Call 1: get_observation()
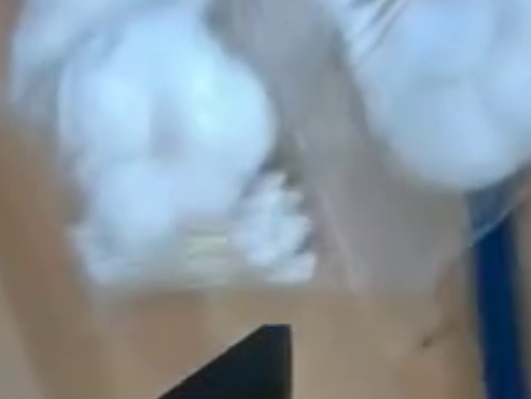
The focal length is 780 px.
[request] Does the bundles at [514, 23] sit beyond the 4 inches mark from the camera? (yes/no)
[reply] Yes.
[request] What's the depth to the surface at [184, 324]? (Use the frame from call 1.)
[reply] Roughly 9.8 inches.
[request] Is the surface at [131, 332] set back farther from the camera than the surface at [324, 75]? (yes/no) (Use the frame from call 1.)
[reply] Yes.
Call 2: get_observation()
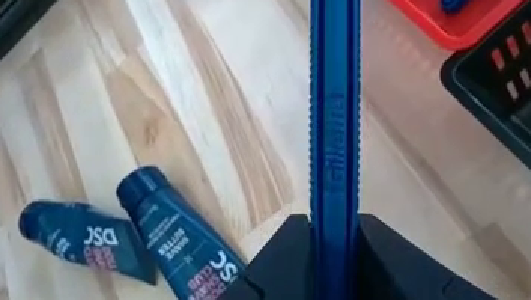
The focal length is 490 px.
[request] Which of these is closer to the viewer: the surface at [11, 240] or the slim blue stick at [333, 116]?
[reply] The slim blue stick at [333, 116].
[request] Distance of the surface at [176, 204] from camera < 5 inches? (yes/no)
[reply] No.
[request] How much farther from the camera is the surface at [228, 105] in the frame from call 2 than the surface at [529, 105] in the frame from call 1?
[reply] 5.0 inches.
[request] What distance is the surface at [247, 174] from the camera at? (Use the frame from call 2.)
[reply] Roughly 10.8 inches.
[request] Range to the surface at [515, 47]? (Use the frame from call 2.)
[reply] Roughly 7.0 inches.
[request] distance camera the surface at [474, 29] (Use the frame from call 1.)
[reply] Roughly 7.0 inches.
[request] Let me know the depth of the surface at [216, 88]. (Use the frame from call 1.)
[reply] Roughly 8.5 inches.
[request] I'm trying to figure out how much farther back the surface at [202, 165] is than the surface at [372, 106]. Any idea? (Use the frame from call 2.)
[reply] Roughly 1.9 inches.
